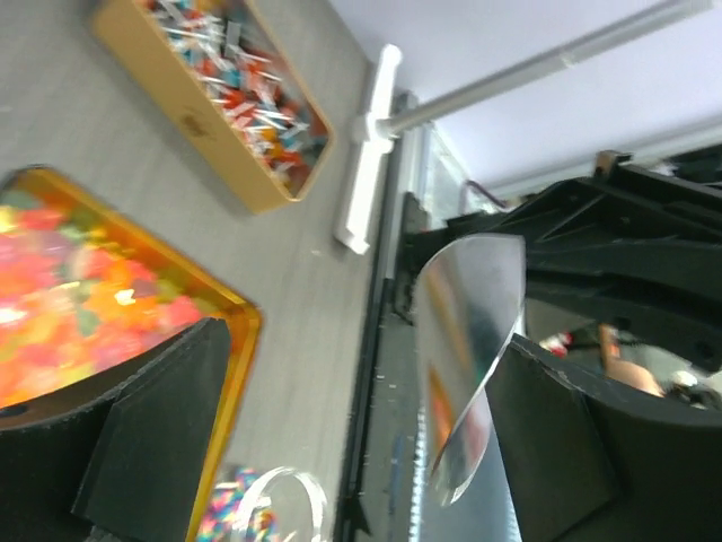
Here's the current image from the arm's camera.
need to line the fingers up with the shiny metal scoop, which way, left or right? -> My answer: right.
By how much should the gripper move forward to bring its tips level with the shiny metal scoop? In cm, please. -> I'd say 0.9 centimetres.
